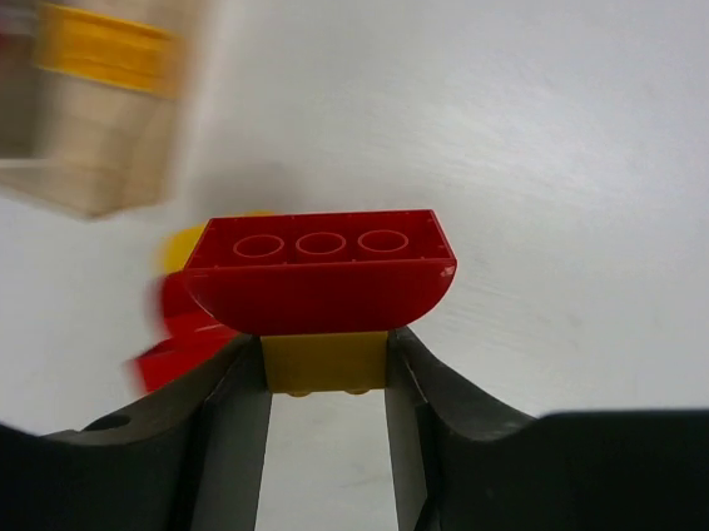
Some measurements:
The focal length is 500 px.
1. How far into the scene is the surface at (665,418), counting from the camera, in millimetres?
About 35 millimetres.
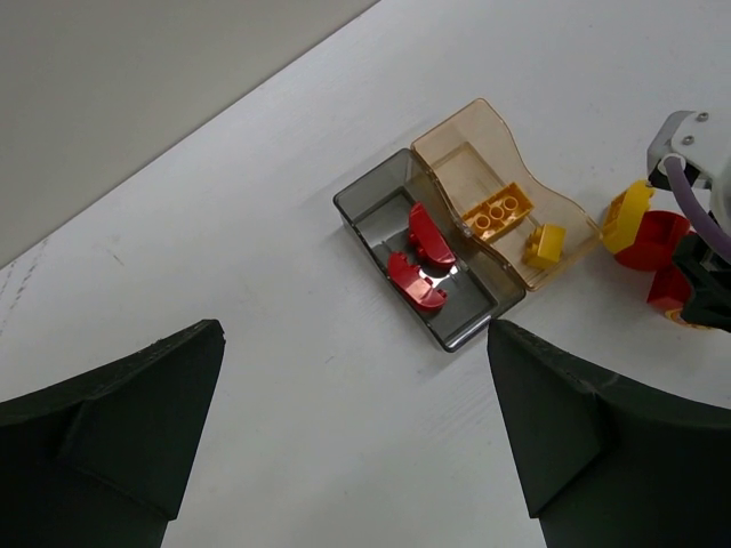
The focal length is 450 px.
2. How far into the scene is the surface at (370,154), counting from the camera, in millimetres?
About 448 millimetres.
